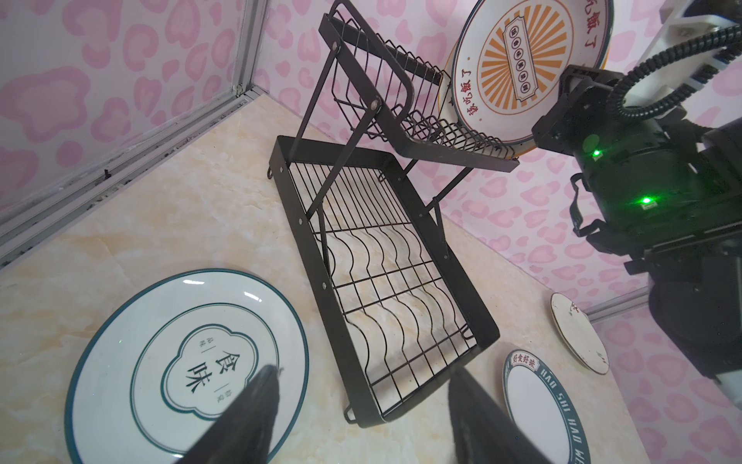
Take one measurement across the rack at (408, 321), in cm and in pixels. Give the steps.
Real size ≈ 33.6 cm
Edges: (293, 233), (517, 161)
Apparent size = √((517 − 293)² + (233 − 161)²) = 235 px
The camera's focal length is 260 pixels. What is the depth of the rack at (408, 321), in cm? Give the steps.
Depth = focal length × real size / apparent size = 260 × 33.6 / 235 = 37.2 cm
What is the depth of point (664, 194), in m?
0.187
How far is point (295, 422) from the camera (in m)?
0.285
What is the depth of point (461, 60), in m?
0.405
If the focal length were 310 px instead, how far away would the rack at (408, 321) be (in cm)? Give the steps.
Depth = focal length × real size / apparent size = 310 × 33.6 / 235 = 44.3 cm
